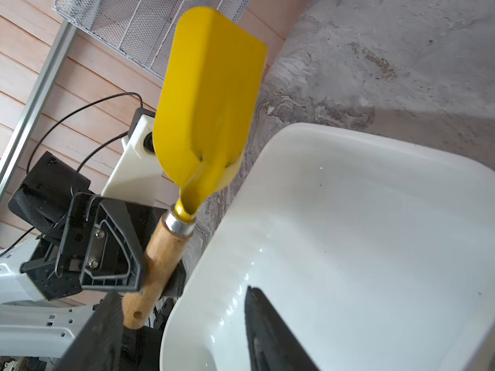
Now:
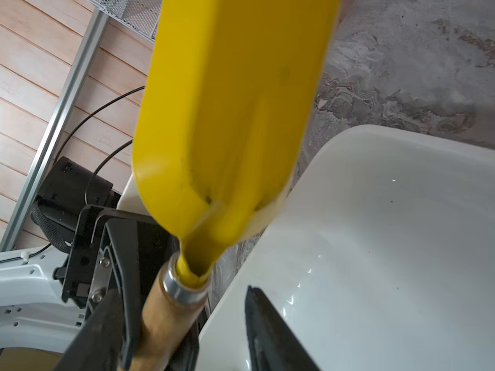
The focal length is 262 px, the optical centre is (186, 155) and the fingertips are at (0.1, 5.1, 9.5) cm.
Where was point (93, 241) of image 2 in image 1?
[88, 218]
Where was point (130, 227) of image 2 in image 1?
[121, 205]
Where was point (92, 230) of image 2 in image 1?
[86, 210]
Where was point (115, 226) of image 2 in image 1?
[108, 204]
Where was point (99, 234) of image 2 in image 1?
[93, 213]
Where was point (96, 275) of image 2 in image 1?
[92, 246]
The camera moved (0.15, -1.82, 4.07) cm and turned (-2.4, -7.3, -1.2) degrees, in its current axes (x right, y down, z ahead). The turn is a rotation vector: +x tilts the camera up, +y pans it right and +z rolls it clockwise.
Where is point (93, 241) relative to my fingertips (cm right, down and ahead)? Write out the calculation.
Same point in image 1: (88, 218)
Lens distortion: small
Corrected for the turn = (88, 218) rotated by (2.4, 7.3, 1.2) degrees = (124, 203)
Shift in y = 203 - 241 = -38 px
Pixels from centre = 203 - 155 = 48 px
Depth = (focal length × move down - pixels from centre × move ahead) / shift = (262 × (-1.82) - 48 × 4.07) / (-38) = (-476.84 - 195.36) / (-38) = -672.2 / (-38) = 17.7 cm
Right of the camera ≈ -6.3 cm
Down from the camera ≈ 5.4 cm
From the fingertips = (right, down, depth) - fingertips = (-6.3, 5.4, 17.7) - (0.1, 5.1, 9.5) = (-6.4, 0.3, 8.2) cm
Would the fingertips close on that exact spot? no
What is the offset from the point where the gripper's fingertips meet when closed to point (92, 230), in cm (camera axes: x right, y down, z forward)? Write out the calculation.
Same point in image 1: (86, 210)
Lens distortion: small
Corrected for the turn = (86, 210) rotated by (2.4, 7.3, 1.2) degrees = (122, 195)
Shift in y = 195 - 230 = -35 px
Pixels from centre = 195 - 155 = 40 px
Depth = (focal length × move down - pixels from centre × move ahead) / shift = (262 × (-1.82) - 40 × 4.07) / (-35) = (-476.84 - 162.8) / (-35) = -639.64 / (-35) = 18.3 cm
Right of the camera ≈ -6.6 cm
Down from the camera ≈ 4.9 cm
From the fingertips = (right, down, depth) - fingertips = (-6.6, 4.9, 18.3) - (0.1, 5.1, 9.5) = (-6.7, -0.2, 8.8) cm
Would the fingertips close on that exact spot? no
